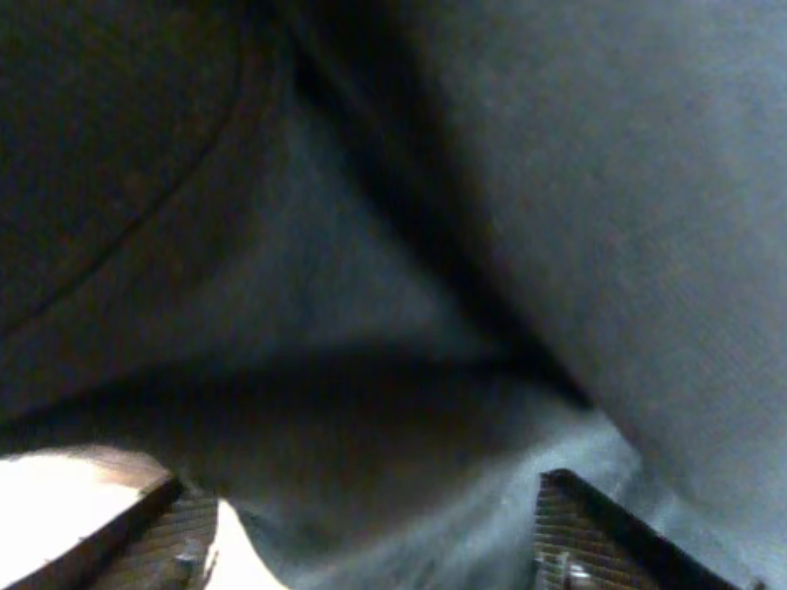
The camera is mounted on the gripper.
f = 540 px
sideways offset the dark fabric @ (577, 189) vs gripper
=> Around 2.9 cm right.
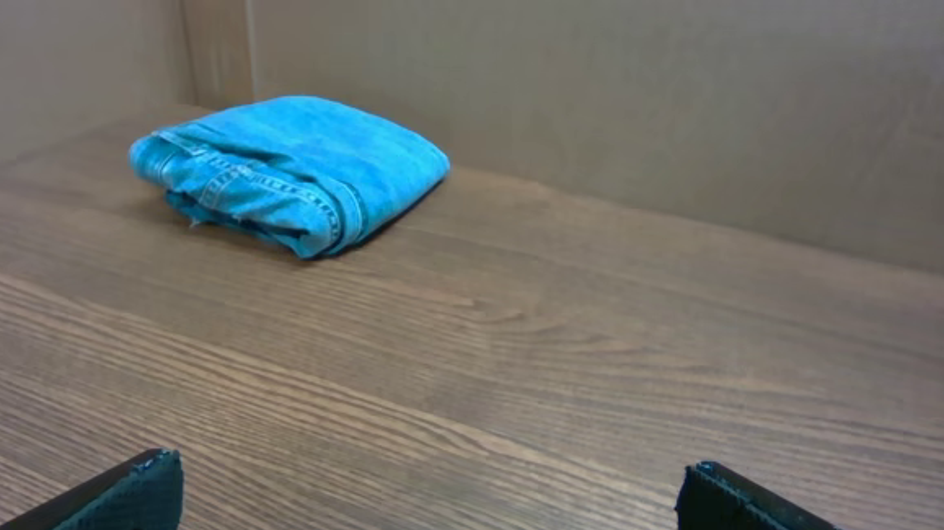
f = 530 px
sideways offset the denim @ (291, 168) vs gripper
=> Around 11.7 cm left.
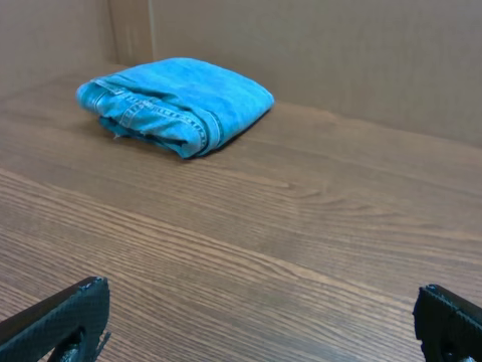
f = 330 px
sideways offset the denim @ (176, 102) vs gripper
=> Around 11.8 cm left.
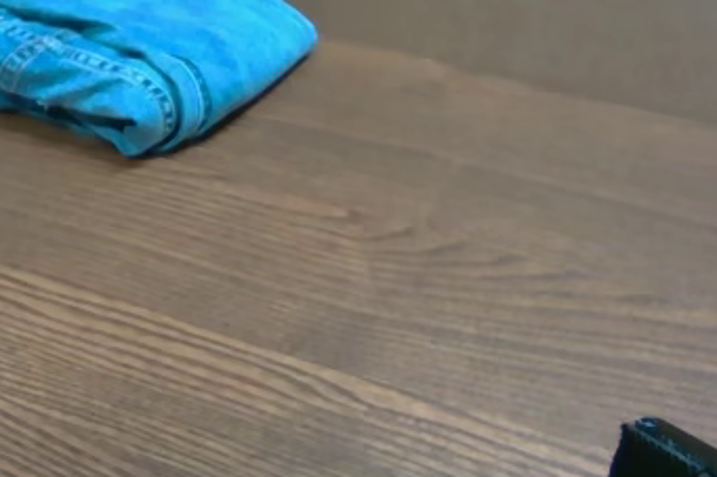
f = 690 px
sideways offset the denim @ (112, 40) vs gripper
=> Around 11.8 cm left.
